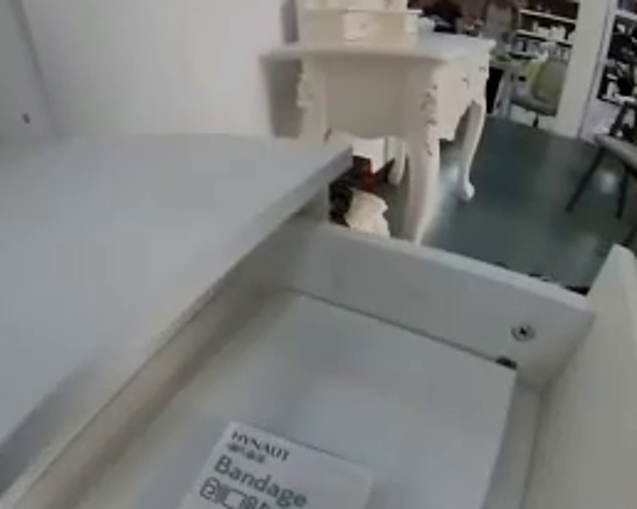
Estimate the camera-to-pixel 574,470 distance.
13.7 cm

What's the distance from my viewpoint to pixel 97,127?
68.1 cm

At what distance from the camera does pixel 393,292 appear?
26.8 cm

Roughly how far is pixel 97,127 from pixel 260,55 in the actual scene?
52.8 cm

